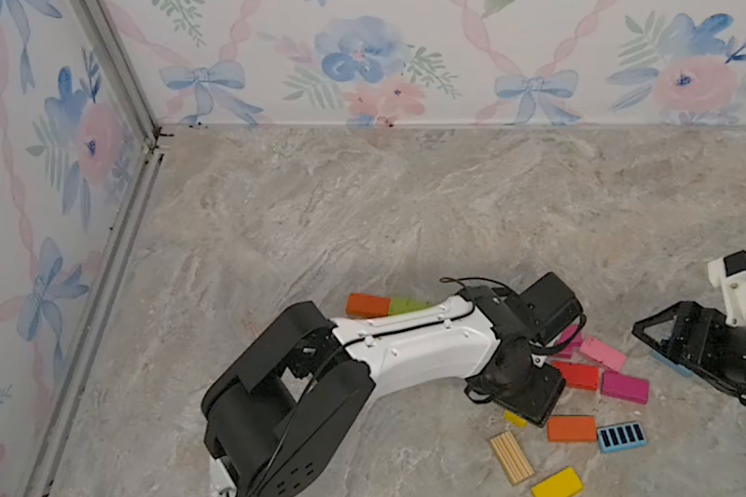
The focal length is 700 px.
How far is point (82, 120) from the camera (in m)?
1.068
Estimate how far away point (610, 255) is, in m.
1.075
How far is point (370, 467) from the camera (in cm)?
87.1
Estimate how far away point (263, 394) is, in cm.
52.6
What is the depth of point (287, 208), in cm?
112.9
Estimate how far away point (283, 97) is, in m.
1.226
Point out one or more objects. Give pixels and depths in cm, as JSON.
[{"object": "yellow block", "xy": [567, 484], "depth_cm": 85.2}, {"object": "magenta block flat", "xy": [615, 383], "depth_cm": 93.5}, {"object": "striped natural wood block", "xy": [514, 462], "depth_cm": 86.1}, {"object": "blue slotted block", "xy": [629, 435], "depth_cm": 88.2}]
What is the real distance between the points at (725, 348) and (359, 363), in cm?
41.1
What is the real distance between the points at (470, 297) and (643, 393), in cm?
38.5
